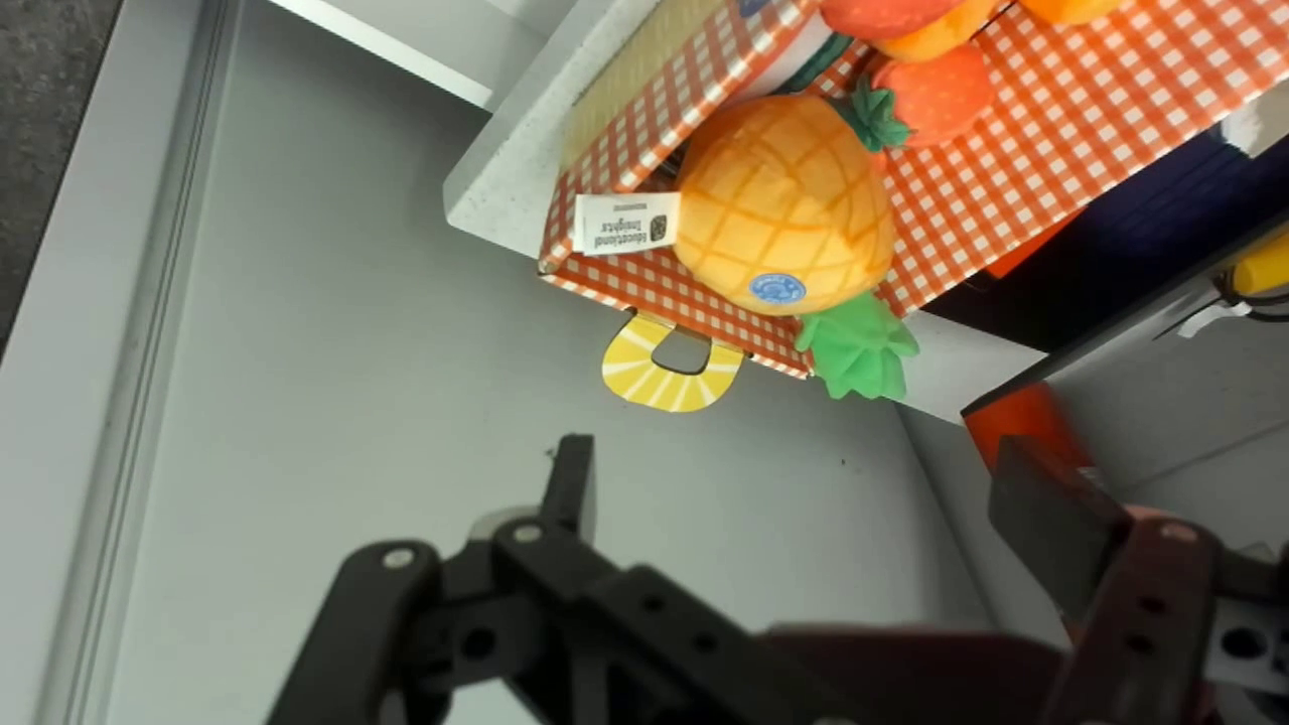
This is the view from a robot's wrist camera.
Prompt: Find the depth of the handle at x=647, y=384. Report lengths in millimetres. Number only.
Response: 345

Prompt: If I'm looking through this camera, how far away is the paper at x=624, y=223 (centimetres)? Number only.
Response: 26.4

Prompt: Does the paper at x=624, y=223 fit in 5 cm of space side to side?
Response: Yes

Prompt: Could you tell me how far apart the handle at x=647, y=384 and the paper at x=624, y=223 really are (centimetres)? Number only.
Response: 10.1

